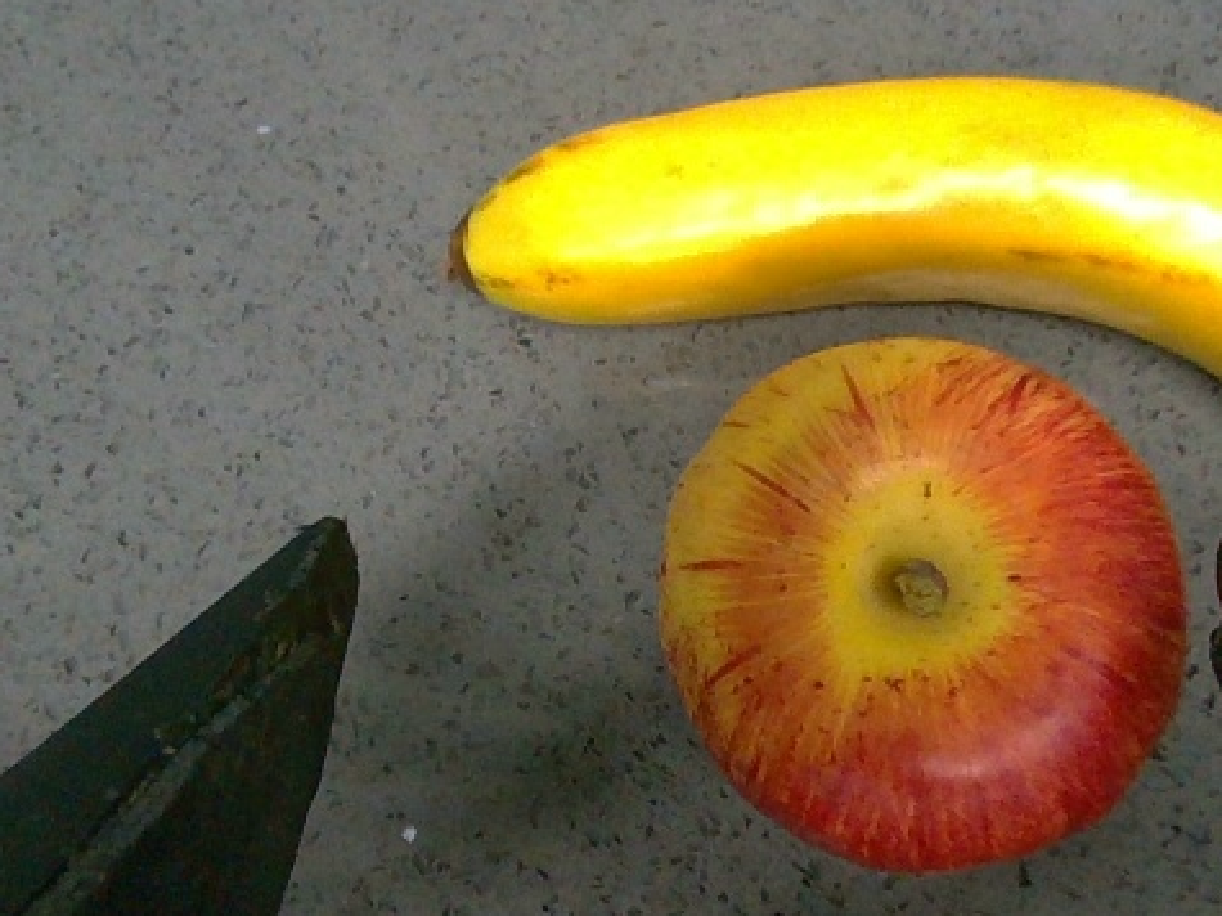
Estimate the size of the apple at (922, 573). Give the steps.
Real span ~ 6.3 cm
Opposite edges: (922, 338), (922, 870)
Span in the image = 870 - 338 = 532 px
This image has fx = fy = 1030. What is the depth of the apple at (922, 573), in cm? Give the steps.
Distance = focal length * real span / span in the image = 1030 * 6.3 / 532 = 12.2 cm
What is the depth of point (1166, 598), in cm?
11.7
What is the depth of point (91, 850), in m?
0.062
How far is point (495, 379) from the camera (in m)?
0.204
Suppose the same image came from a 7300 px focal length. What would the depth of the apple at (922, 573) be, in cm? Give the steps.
Distance = focal length * real span / span in the image = 7300 * 6.3 / 532 = 86.4 cm
